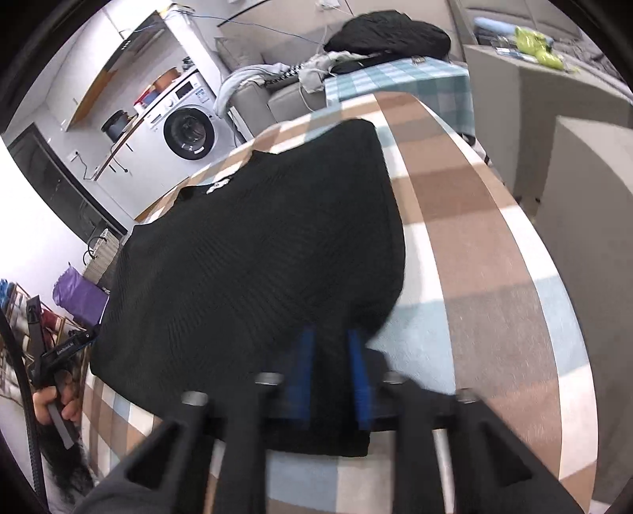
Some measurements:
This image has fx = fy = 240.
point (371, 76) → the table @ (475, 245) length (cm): 109.5
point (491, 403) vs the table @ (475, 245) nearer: point (491, 403)
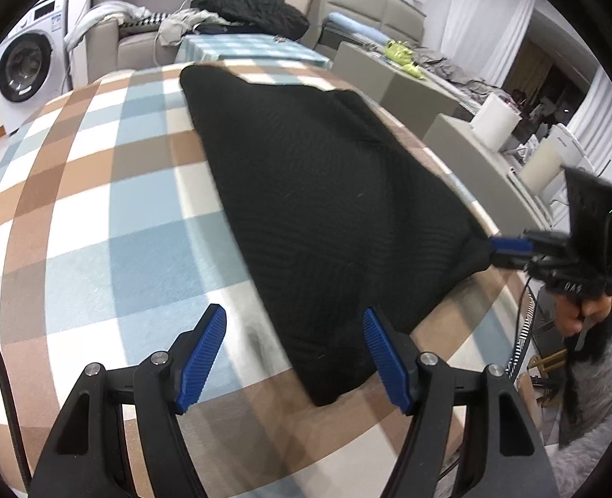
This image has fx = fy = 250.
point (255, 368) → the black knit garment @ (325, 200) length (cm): 13.3
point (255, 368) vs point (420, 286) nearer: point (255, 368)
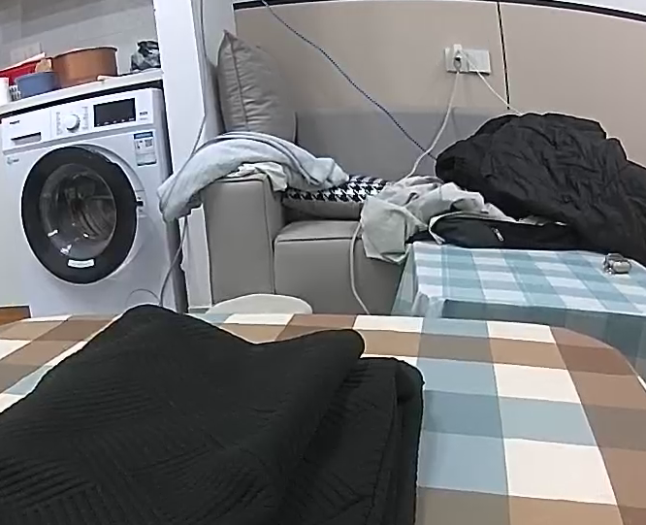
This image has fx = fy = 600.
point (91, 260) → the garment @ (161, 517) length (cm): 196.8
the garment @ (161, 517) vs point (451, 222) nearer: garment @ (161, 517)
